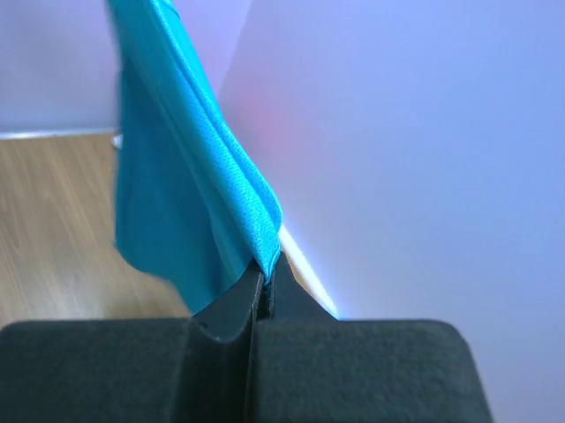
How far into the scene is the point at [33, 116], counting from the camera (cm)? 77.4 cm.
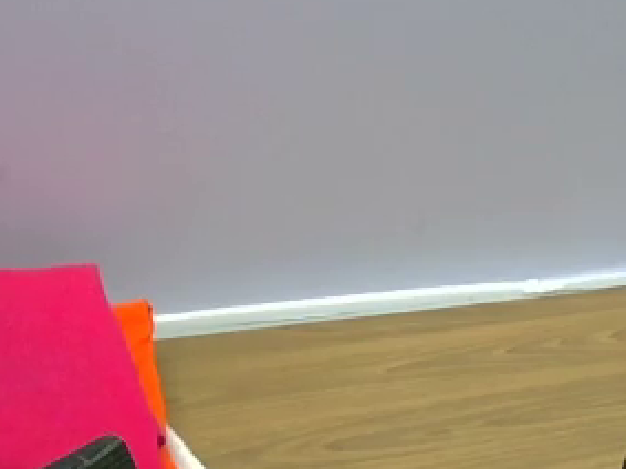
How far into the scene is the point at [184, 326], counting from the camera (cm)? 69.3 cm.
